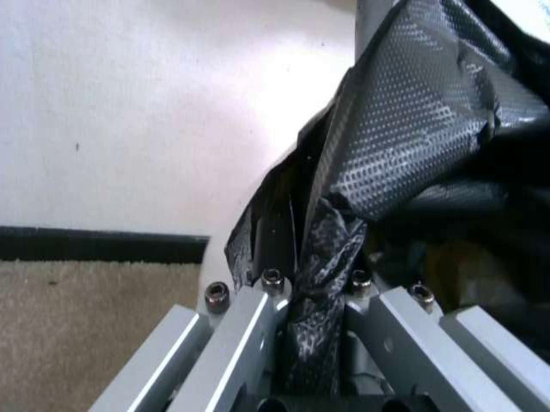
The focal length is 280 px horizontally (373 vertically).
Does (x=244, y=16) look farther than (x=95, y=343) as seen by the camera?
No

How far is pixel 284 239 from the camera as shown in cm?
12.0

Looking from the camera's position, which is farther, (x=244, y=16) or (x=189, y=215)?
(x=189, y=215)

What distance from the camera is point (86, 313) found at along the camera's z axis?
0.40 m

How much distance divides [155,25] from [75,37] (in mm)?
75

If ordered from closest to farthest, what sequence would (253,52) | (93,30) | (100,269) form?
1. (93,30)
2. (253,52)
3. (100,269)

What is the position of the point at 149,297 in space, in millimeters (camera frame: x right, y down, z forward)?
(-205, 109, 455)

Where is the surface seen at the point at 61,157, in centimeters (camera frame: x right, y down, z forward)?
(-26.3, -4.7, 34.1)

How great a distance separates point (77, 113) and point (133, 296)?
22.7 cm

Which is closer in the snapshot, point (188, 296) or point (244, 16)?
point (244, 16)

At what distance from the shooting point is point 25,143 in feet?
1.04

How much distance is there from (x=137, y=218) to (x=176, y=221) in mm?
58

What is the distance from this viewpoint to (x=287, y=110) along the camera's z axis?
0.40 m

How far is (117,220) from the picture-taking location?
42.6 centimetres

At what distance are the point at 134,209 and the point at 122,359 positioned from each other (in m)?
0.16

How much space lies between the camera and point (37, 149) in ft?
1.07

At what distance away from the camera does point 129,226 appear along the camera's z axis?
43.9 cm

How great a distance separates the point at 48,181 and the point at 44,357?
0.17 m

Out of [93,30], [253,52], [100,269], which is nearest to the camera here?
[93,30]

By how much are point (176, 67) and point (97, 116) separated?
0.10m

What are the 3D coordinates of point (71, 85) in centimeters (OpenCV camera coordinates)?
(-21.8, -9.8, 29.5)

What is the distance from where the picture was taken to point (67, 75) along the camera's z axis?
0.945 ft

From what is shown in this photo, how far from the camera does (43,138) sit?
12.58 inches
